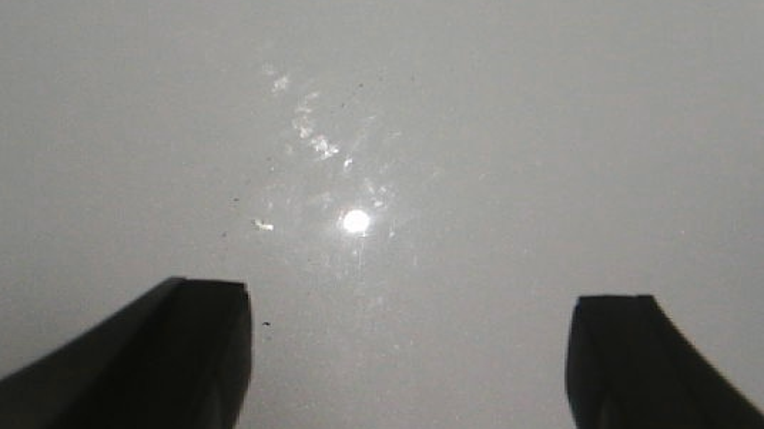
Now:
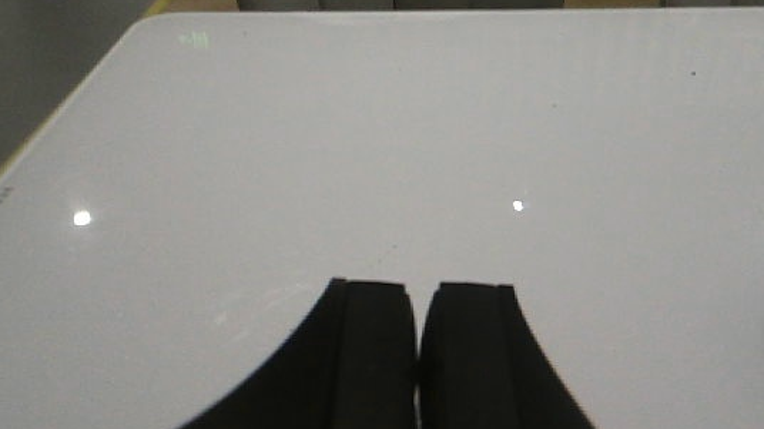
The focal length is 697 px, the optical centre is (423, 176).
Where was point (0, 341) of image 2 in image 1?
out of view
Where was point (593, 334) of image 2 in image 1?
[594, 213]
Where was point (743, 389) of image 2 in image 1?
[756, 287]
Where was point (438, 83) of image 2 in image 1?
out of view
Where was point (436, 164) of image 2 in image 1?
out of view
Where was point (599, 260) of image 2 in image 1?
[607, 111]
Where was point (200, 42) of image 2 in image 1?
out of view
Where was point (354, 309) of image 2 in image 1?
on the gripper
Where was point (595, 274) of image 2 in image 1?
[601, 131]
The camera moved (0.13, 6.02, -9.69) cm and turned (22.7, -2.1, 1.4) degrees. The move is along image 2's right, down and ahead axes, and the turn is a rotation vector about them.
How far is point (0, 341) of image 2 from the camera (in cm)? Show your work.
In image 1: out of view, so can't triangulate
Depth by eye ≈ 42.3 cm
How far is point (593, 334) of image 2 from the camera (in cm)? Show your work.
In image 1: (594, 213)
Lens distortion: small
Corrected for the turn = (594, 213) rotated by (-22.7, 2.1, -1.4) degrees = (646, 509)
Shift in y = 509 − 334 = 175 px
Pixels from centre = 509 − 176 = 333 px
Depth = (focal length × move down − pixels from centre × move ahead) / shift = (697 × 6.02 − 333 × (-9.69)) / 175 = (4195.94 − (-3226.77)) / 175 = 7422.71 / 175 = 42.4 cm
